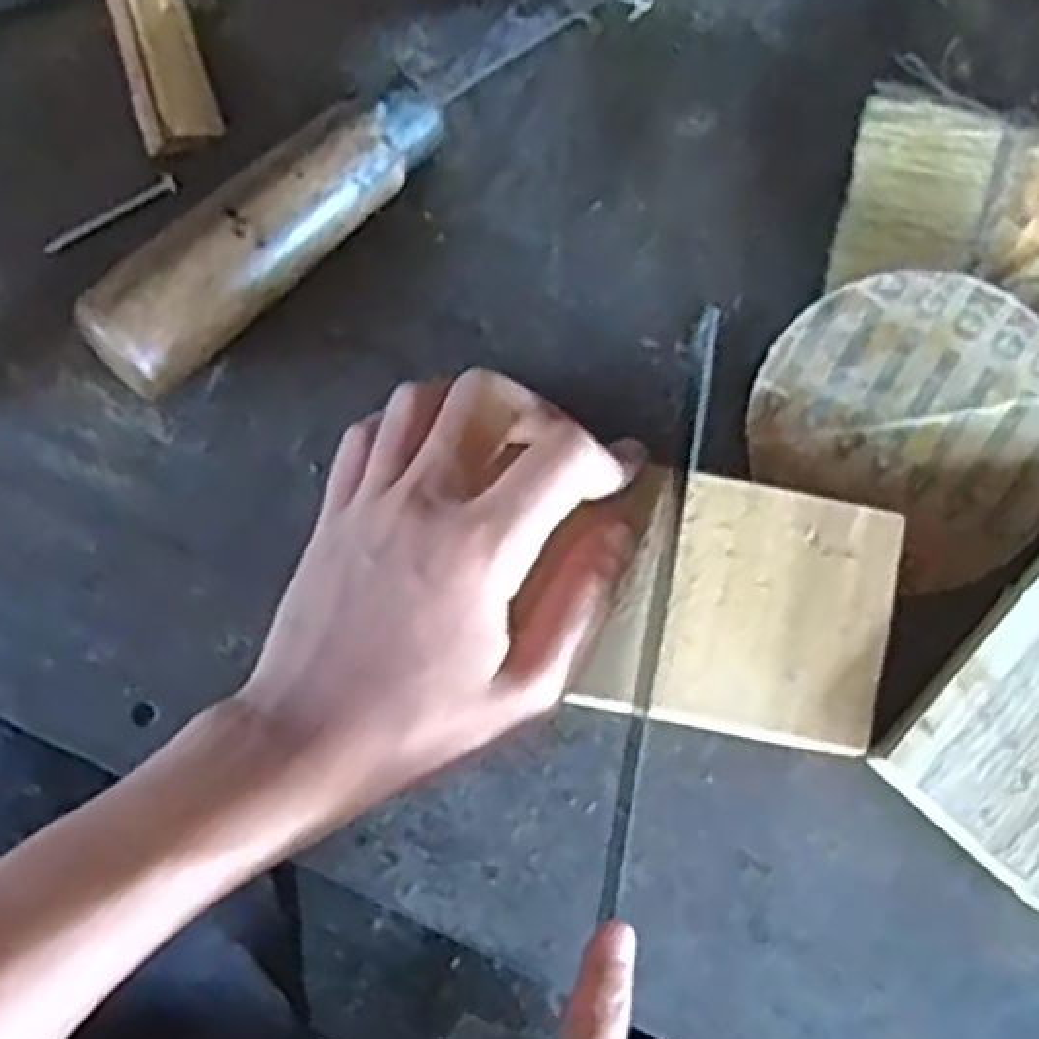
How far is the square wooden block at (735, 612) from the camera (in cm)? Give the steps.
Edges: (615, 590), (888, 645)
Actual size: about 7.8 cm
Apparent size = sqrt((888 - 615)^2 + (645 - 590)^2) = 278 px
Focal length: about 1270 px
Depth = focal length * actual size / apparent size = 1270 * 7.8 / 278 = 35.6 cm
